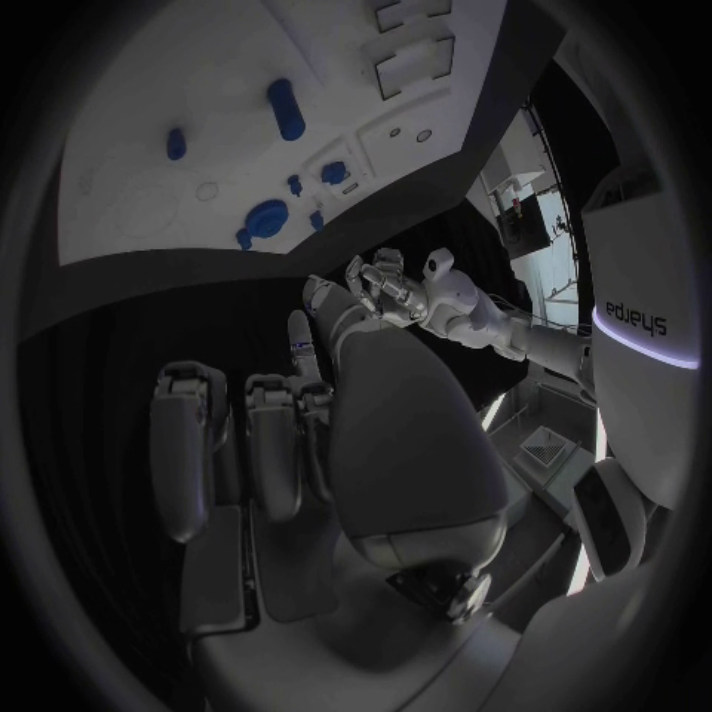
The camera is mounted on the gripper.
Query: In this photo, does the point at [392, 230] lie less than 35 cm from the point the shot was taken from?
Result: nope
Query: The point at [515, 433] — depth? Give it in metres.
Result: 2.36 m
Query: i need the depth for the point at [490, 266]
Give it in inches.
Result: 49 in
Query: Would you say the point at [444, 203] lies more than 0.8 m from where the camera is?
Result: nope
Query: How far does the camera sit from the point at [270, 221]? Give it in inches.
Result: 9 in
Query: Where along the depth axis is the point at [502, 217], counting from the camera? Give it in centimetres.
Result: 121 cm
